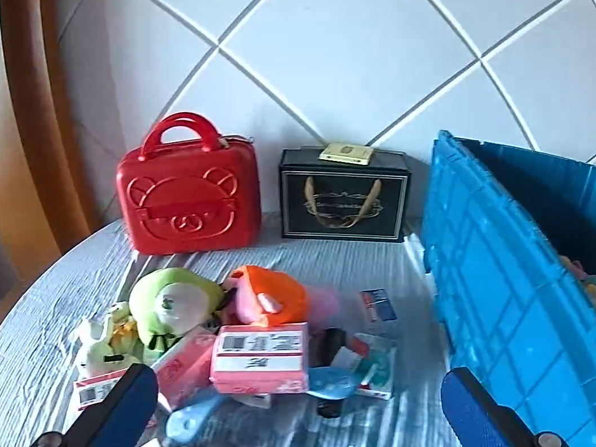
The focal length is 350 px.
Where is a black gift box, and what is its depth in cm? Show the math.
Pixel: (346, 200)
Edge pixels: (280, 192), (407, 197)
Size in pixels = √((407 − 280)² + (197 − 192)²) = 127 px
Physical size ≈ 27.4 cm
Depth = focal length × physical size / size in pixels = 350 × 27.4 / 127 = 75.5 cm
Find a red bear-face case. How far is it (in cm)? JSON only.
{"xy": [187, 194], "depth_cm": 65.8}
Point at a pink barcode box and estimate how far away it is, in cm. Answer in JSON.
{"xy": [258, 358], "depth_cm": 41.0}
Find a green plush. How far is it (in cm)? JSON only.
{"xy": [173, 302], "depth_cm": 43.9}
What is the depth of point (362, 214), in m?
0.742
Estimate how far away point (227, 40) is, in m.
0.652
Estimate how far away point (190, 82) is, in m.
0.720
